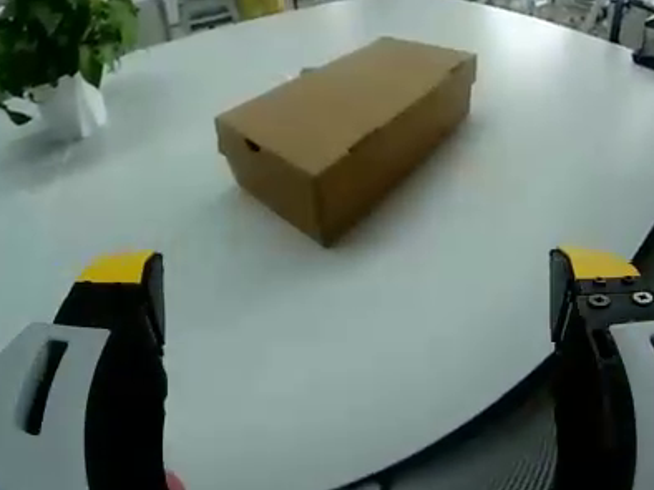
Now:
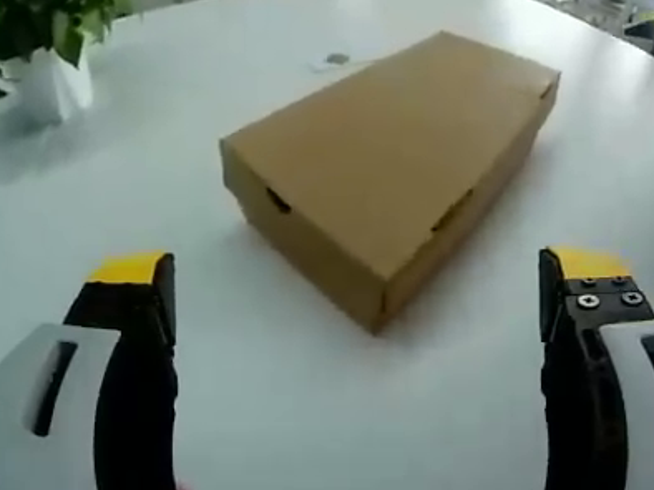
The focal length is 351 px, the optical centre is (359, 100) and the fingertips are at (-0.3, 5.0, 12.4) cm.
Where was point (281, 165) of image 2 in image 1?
[255, 125]
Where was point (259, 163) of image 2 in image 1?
[241, 125]
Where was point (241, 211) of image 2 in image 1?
[232, 174]
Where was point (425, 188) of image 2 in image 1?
[350, 127]
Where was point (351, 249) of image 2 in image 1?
[297, 164]
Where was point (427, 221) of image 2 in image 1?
[347, 144]
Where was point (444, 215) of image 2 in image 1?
[359, 140]
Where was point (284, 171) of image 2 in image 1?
[257, 128]
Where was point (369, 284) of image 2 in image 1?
[306, 186]
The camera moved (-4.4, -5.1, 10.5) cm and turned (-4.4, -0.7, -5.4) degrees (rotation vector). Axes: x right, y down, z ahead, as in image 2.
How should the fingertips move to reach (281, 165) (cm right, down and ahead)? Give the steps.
Match in image 1: (255, 125)
Lens distortion: small
With the camera's turn undone = (255, 125) rotated by (4.4, 0.7, 5.4) degrees = (259, 88)
Parallax in y = 88 - 165 = -77 px
Pixels from centre = 88 - 100 = -12 px
Depth = (focal length · move down - pixels from centre · move ahead) / parallax = (351 · (-5.1) - (-12) · 10.5) / (-77) = (-1790.1 - (-126)) / (-77) = -1664.1 / (-77) = 21.6 cm
Right of the camera ≈ -5.0 cm
Down from the camera ≈ 4.1 cm
Offset = (right, down, depth) - fingertips = (-5.0, 4.1, 21.6) - (-0.3, 5.0, 12.4) = (-4.7, -0.9, 9.2) cm
Would closing now pinch that exact spot? no
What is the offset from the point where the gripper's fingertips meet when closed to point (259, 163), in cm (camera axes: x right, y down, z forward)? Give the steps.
Match in image 1: (241, 125)
Lens distortion: small
With the camera's turn undone = (241, 125) rotated by (4.4, 0.7, 5.4) degrees = (245, 87)
Parallax in y = 87 - 163 = -76 px
Pixels from centre = 87 - 100 = -13 px
Depth = (focal length · move down - pixels from centre · move ahead) / parallax = (351 · (-5.1) - (-13) · 10.5) / (-76) = (-1790.1 - (-136.5)) / (-76) = -1653.6 / (-76) = 21.8 cm
Right of the camera ≈ -6.4 cm
Down from the camera ≈ 4.1 cm
Offset = (right, down, depth) - fingertips = (-6.4, 4.1, 21.8) - (-0.3, 5.0, 12.4) = (-6.1, -0.9, 9.4) cm
Would closing now pinch that exact spot? no
